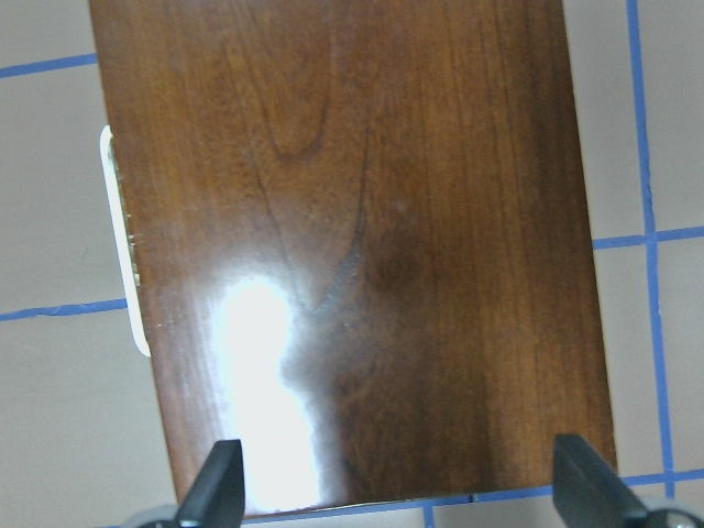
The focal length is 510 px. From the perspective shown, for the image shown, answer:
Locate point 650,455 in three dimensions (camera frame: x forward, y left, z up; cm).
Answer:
(51.0, -29.7, -19.1)

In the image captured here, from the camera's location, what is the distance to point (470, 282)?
0.287 meters

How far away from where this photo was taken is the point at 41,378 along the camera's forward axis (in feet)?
1.712

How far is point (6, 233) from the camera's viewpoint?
512 millimetres

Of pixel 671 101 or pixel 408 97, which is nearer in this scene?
pixel 408 97

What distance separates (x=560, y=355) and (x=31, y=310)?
0.500 metres

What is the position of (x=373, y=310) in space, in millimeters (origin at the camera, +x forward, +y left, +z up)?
(290, -11, -25)

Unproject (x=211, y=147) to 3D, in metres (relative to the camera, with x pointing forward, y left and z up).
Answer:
(0.286, 0.080, 0.066)

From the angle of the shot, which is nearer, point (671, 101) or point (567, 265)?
point (567, 265)

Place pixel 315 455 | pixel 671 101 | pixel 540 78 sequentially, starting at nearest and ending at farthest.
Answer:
pixel 540 78 < pixel 315 455 < pixel 671 101

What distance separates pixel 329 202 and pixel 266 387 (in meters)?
0.113

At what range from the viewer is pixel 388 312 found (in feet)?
0.952

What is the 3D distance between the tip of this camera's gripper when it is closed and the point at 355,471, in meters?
0.151

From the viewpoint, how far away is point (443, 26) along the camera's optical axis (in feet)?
0.907

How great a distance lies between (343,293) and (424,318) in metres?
0.048

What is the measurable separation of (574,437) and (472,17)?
226 millimetres

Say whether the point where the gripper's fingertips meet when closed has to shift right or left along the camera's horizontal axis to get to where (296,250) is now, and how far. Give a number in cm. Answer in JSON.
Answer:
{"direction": "left", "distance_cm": 4.6}

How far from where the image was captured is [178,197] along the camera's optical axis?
28.9 cm

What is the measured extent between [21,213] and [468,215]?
1.502 ft

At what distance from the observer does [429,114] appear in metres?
0.280

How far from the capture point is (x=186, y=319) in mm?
294

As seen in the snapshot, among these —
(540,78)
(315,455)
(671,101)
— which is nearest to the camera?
(540,78)

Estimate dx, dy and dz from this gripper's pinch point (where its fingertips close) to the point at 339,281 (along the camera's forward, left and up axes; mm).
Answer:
(129, 21, 49)

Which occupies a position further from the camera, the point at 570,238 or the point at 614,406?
the point at 614,406

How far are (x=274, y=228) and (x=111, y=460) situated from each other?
0.383 meters

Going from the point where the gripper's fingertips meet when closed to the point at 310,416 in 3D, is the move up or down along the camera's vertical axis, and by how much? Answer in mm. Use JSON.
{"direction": "down", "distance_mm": 30}

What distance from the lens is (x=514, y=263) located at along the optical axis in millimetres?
285
